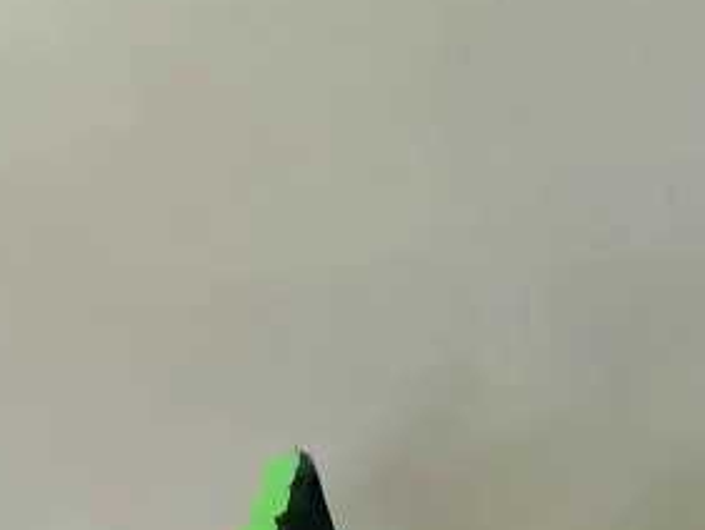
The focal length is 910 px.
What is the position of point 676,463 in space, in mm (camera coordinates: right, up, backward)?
(87, -56, -233)

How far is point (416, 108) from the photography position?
0.26 m

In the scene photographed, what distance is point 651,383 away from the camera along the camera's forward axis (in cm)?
23.6

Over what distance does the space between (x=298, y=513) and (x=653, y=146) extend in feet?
0.51

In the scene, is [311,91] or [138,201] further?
[138,201]

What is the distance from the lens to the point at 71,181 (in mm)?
303

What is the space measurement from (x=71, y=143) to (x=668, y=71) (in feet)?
0.65

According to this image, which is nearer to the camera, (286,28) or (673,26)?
(673,26)

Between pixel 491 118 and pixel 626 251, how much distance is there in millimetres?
54

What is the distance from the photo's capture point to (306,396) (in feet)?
0.89

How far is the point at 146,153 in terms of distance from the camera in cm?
29.2

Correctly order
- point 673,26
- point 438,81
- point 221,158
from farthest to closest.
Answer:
point 221,158
point 438,81
point 673,26

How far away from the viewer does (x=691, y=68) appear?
0.764 ft

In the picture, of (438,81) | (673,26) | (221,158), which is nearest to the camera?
(673,26)

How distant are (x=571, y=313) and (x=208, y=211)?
116 millimetres

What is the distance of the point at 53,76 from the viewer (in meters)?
0.31

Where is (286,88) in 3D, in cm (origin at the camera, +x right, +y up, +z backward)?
(-2.1, 5.4, -27.5)

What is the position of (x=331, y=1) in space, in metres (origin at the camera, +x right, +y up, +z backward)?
(-0.008, 0.080, -0.270)

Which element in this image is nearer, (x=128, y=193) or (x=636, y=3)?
(x=636, y=3)

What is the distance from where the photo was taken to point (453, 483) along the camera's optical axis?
255 millimetres

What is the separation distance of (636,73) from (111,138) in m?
0.17

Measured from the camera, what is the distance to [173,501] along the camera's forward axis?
0.29 metres

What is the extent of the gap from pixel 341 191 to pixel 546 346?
0.246ft
